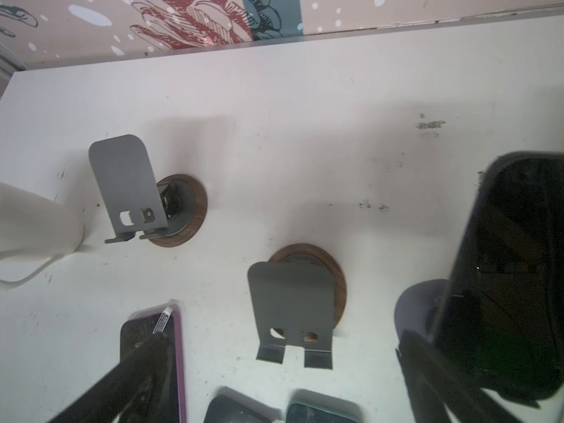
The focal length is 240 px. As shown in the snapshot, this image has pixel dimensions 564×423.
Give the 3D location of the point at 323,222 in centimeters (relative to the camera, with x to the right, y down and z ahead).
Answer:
(4.8, 1.2, 27.4)

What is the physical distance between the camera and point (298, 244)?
0.877 ft

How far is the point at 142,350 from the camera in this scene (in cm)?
8.2

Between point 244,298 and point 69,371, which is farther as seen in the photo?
point 69,371

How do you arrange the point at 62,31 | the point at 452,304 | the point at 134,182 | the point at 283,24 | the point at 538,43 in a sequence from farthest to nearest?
the point at 62,31
the point at 283,24
the point at 538,43
the point at 134,182
the point at 452,304

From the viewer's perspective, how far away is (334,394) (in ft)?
0.743

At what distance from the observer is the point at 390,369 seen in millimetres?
222

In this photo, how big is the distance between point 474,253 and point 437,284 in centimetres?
13.3

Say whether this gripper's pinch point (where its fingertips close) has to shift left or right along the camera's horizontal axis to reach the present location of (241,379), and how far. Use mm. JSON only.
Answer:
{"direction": "left", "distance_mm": 42}

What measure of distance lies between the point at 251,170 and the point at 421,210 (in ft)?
0.677

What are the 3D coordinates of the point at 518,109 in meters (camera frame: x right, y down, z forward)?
(0.268, -0.108, 0.261)

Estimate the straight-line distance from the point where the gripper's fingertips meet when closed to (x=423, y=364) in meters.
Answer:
0.049

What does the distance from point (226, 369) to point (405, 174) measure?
27.9cm

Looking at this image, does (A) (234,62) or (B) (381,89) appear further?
(A) (234,62)

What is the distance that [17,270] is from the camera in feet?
1.146

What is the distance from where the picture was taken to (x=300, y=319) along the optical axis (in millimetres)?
199

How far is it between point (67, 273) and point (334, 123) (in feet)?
1.336

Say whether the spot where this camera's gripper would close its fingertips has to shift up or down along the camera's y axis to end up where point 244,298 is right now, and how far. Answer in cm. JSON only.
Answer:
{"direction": "down", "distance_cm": 4.2}

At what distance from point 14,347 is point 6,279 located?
95 millimetres

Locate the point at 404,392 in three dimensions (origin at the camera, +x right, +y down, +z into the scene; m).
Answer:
(0.112, 0.154, 0.215)

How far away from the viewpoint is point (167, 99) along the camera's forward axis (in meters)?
0.382

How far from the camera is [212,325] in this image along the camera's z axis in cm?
26.9

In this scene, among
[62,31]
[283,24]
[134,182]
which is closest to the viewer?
[134,182]

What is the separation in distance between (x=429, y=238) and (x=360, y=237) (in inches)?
2.71

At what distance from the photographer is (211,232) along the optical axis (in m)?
0.302

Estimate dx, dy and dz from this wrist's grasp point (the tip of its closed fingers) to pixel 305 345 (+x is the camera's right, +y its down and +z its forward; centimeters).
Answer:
(2.0, 6.3, 11.9)

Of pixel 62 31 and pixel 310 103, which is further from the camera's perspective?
pixel 62 31
